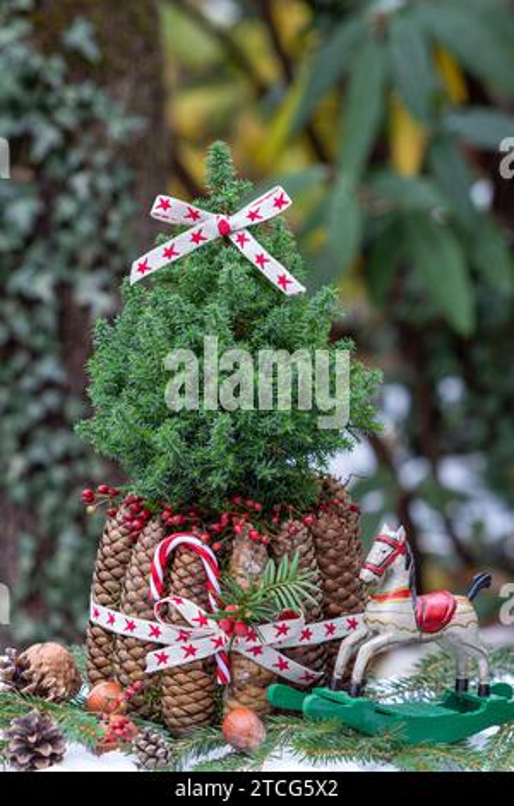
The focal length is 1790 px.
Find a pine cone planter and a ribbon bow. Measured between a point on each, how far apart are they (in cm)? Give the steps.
Pine cone planter: at (187, 582), depth ≈ 101.4 cm
Ribbon bow: at (218, 230), depth ≈ 103.9 cm
Difference in the image plane ≈ 20.2 cm
Depth difference = 103.9 − 101.4 = 2.5 cm
Distance = √(difference in the image plane² + depth difference²) = √(20.2² + 2.5²) = 20.4 cm
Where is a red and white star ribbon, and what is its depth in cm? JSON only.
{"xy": [218, 642], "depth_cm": 100.5}
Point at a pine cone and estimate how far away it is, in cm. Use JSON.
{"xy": [338, 556], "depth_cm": 105.3}
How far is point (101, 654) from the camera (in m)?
1.06
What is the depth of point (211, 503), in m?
1.04
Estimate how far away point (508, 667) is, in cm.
119.5
